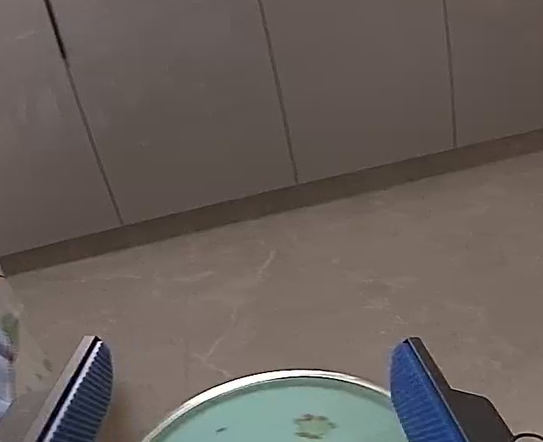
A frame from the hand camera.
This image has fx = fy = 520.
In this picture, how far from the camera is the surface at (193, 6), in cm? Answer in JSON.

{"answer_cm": 97.4}

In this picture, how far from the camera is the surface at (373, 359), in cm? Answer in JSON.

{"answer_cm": 83.5}

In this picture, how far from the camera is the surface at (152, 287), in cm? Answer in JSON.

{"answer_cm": 111.6}

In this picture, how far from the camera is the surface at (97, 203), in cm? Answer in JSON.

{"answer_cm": 116.8}

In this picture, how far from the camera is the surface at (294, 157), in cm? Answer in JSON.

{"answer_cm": 117.7}

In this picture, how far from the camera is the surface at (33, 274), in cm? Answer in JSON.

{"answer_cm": 124.5}

